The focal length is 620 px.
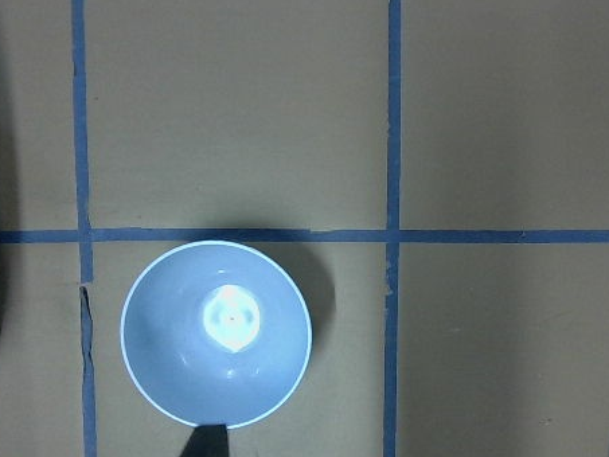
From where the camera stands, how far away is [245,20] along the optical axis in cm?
47.9

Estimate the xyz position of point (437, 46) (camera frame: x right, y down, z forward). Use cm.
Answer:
(10.0, -13.8, 46.6)

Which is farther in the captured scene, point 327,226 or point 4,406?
point 4,406

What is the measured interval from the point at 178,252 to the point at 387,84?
0.655ft

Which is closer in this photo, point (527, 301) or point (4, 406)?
point (527, 301)

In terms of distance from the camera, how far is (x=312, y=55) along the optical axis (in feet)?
1.562

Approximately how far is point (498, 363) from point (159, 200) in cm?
29.5

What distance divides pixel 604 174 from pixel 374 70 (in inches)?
7.57

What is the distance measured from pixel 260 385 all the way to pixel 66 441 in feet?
0.574

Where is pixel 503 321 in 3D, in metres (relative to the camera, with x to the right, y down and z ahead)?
(0.156, 0.073, 0.478)

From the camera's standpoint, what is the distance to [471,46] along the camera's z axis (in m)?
0.464

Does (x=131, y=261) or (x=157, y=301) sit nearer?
(x=157, y=301)

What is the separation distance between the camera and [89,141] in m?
0.498

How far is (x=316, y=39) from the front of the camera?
475 millimetres

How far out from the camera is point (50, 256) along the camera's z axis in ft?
1.671

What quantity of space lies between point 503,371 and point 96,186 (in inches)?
13.85

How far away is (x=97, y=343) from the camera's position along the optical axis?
513 mm

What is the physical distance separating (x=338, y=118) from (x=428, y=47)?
0.283 feet

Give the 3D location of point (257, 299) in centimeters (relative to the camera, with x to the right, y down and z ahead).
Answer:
(-3.6, 5.5, 48.8)

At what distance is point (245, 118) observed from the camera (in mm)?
485

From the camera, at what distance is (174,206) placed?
1.632 ft
